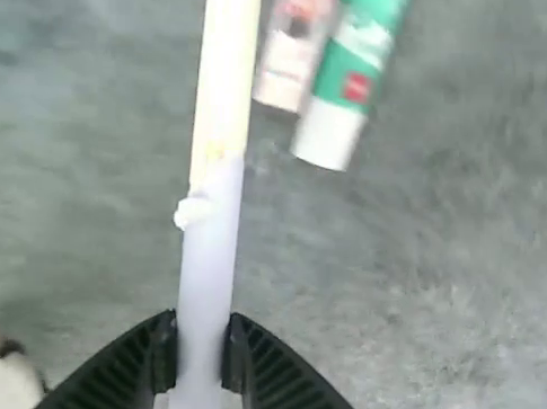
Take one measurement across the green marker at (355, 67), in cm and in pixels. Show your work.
True size ≈ 2.2 cm
Edge pixels: (322, 56), (379, 76)
Size in pixels = √((379 - 322)² + (76 - 56)²) = 60 px
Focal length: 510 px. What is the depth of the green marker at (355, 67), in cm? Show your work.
Depth = focal length × true size / size in pixels = 510 × 2.2 / 60 = 18.7 cm
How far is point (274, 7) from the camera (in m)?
0.181
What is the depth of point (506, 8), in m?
0.185
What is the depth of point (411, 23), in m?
0.186
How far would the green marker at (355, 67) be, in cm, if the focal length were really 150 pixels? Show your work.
Depth = focal length × true size / size in pixels = 150 × 2.2 / 60 = 5.5 cm
